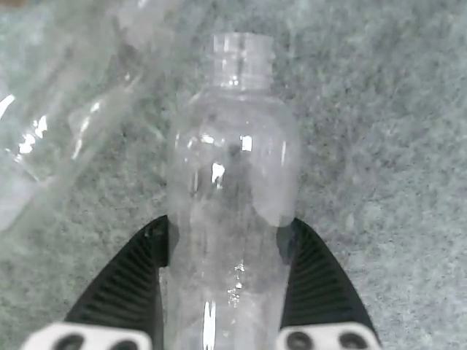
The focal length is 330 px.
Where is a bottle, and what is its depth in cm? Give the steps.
Location: (232, 182)
Edge pixels: (168, 190), (297, 192)
Apparent size = sqrt((297 - 168)**2 + (192 - 190)**2) = 129 px
Actual size ~ 5.0 cm
Distance from the camera = focal length * actual size / apparent size = 330 * 5.0 / 129 = 12.8 cm
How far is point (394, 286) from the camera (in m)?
0.153
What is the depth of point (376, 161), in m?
0.132
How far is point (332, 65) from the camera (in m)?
0.118
